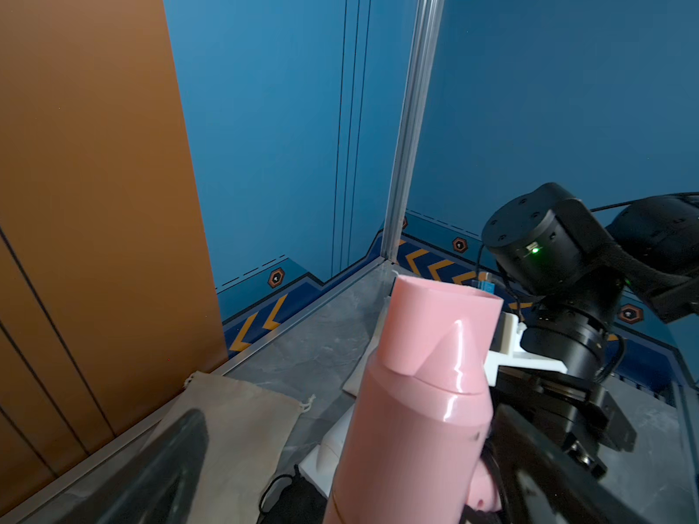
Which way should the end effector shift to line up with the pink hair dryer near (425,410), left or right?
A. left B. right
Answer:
B. right
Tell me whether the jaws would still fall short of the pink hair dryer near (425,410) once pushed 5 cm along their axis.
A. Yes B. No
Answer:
B. No
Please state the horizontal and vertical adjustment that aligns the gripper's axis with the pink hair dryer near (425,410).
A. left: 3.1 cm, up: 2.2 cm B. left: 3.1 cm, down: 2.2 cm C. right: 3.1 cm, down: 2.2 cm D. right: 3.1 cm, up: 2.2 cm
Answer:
C. right: 3.1 cm, down: 2.2 cm
